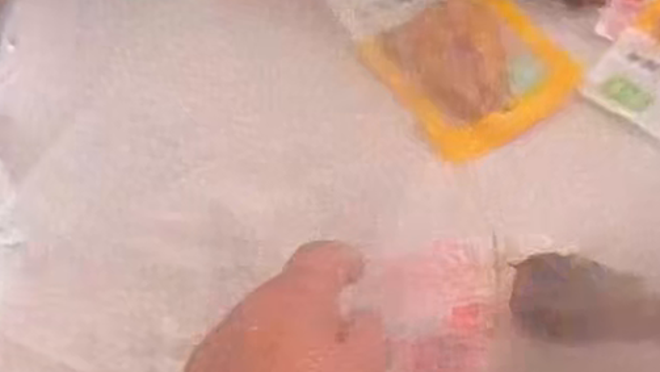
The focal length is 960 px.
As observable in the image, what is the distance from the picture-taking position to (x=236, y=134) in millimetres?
473

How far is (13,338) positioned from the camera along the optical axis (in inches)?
16.79

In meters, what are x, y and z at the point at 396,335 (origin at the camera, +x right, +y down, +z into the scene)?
(0.029, 0.062, 0.403)

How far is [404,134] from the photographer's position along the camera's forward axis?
45.6 centimetres

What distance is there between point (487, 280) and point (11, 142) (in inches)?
9.40

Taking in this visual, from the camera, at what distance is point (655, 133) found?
0.445m

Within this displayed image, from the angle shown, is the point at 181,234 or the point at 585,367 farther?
the point at 181,234

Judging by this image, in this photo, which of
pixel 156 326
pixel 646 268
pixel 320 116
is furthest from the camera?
pixel 320 116

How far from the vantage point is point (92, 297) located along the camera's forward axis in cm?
43.5

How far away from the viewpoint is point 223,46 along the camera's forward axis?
501 millimetres

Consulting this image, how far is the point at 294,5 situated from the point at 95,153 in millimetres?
125

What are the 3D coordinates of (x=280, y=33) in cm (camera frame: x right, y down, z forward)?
(-2.5, -7.9, 49.9)

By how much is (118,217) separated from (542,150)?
19.8 cm

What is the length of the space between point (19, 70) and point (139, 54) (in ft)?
0.198

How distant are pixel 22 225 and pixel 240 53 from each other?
0.434ft

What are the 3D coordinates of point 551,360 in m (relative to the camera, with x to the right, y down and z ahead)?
(0.090, 0.071, 0.382)

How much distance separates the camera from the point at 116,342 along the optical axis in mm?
423

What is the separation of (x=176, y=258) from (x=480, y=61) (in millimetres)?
174

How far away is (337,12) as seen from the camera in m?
0.499

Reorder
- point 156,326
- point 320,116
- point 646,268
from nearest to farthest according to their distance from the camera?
point 646,268, point 156,326, point 320,116

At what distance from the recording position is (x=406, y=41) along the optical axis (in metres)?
0.484

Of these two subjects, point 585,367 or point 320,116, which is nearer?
point 585,367

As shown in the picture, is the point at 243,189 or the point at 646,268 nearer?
the point at 646,268
